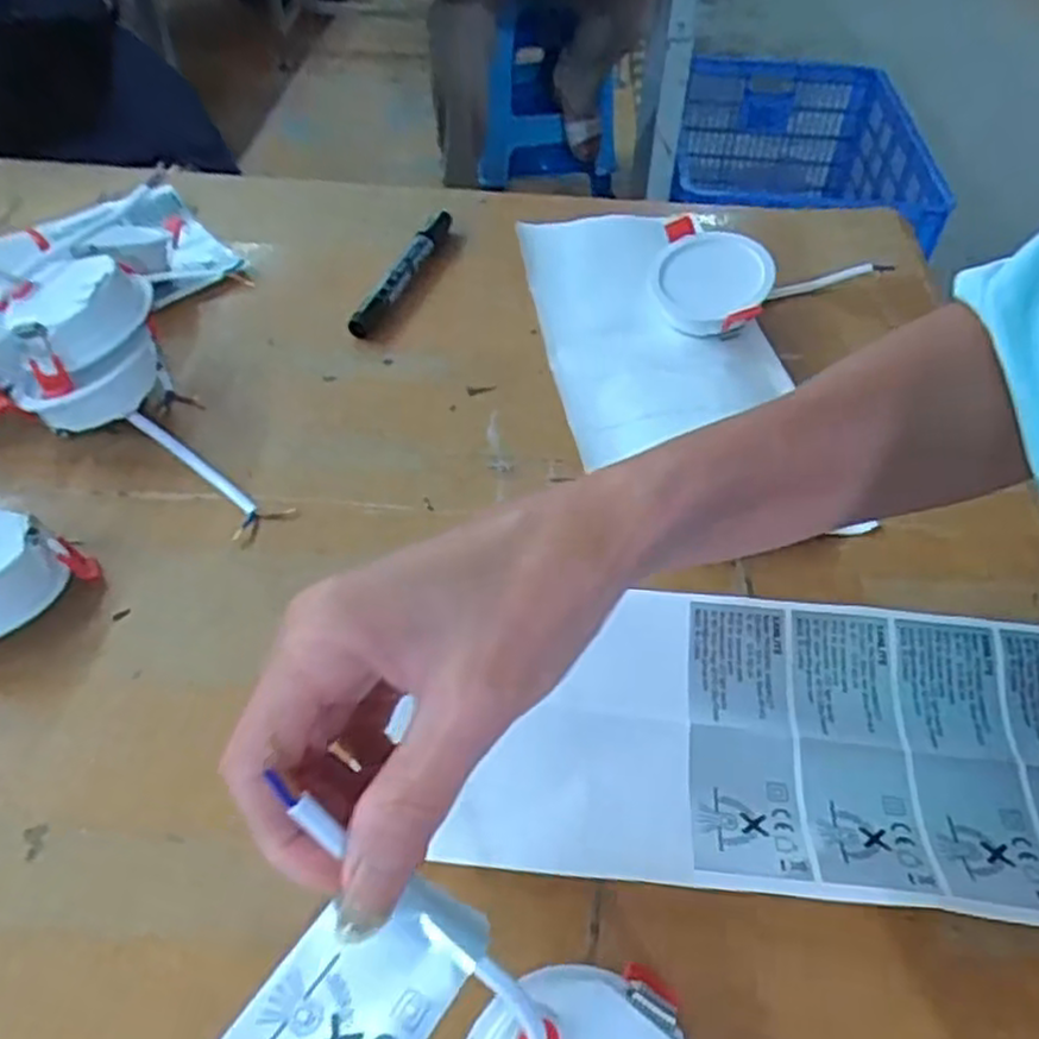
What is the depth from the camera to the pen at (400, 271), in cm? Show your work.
Edges: (450, 214), (354, 336)
Actual span across the line of sight ≈ 10.0 cm
Span in pixels = √((450 - 354)² + (336 - 214)²) = 155 px
Focal length ≈ 860 px
Depth = focal length · actual span / span in pixels = 860 · 10.0 / 155 = 55.5 cm
